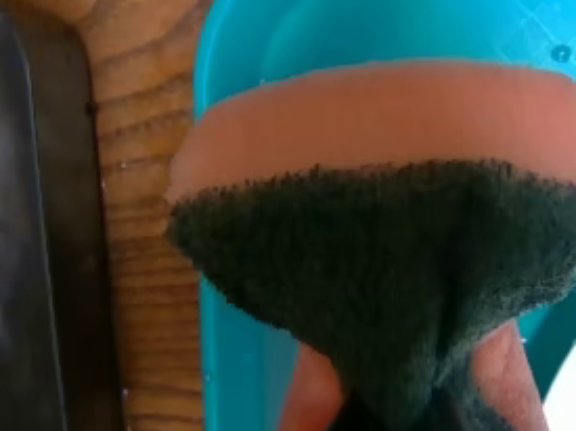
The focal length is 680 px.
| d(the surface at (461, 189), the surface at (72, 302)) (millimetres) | 136 |
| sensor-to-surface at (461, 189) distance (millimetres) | 91 |
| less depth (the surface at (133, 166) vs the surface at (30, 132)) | surface at (30, 132) |
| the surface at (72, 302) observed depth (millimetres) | 197 |
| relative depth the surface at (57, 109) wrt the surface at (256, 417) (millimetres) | -33 |
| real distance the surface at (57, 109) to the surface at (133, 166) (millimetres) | 33 |
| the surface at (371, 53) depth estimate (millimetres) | 186 |
